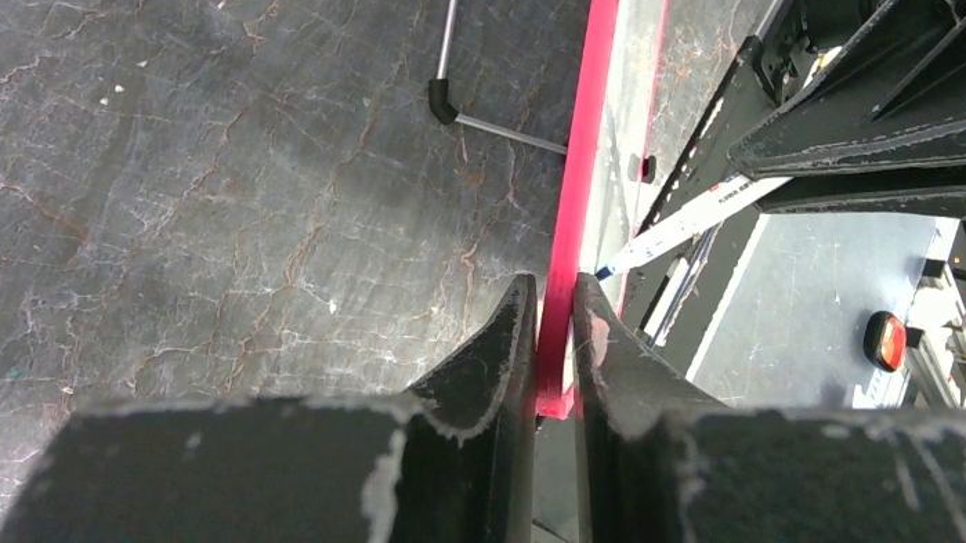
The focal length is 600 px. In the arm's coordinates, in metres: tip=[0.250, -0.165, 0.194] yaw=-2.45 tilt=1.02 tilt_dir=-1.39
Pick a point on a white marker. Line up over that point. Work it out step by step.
White marker: at (737, 191)
Where the gripper would land: (320, 238)
Offset right in the picture ≈ 0.060 m
Offset up in the picture ≈ 0.023 m
Picture right, in the arm's axes = (cos(yaw), sin(yaw)) = (cos(-2.45), sin(-2.45)) = (-0.770, -0.638)
Picture up, in the arm's axes = (-sin(yaw), cos(yaw)) = (0.638, -0.770)
Move = offset right × picture right + offset up × picture up = 0.060 × (-0.770, -0.638) + 0.023 × (0.638, -0.770) = (-0.032, -0.056) m
Target = tip + move = (0.250, -0.165) + (-0.032, -0.056) = (0.218, -0.221) m
Length of the move = √((-0.032)² + (-0.056)²) = 0.064 m
Lined up to begin with (within 0.02 m)? 0.064 ≥ 0.02, so no
